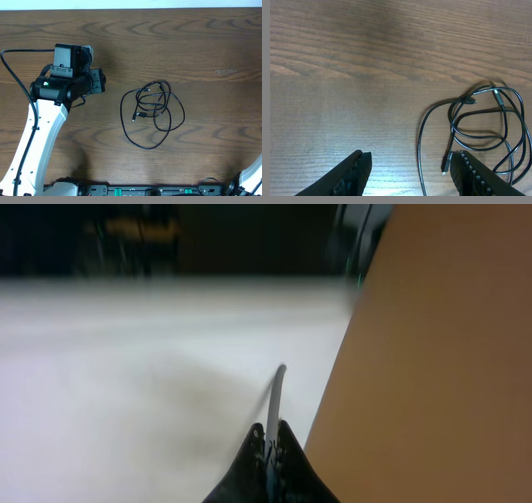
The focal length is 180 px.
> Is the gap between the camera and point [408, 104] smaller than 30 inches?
yes
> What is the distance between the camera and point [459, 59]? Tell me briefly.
Approximately 12.5 inches.
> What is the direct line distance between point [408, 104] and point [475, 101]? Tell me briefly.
Roughly 5.0 inches in a straight line.
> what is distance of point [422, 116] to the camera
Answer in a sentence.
That's 11.7 inches.
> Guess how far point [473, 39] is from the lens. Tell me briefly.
Approximately 12.8 inches.
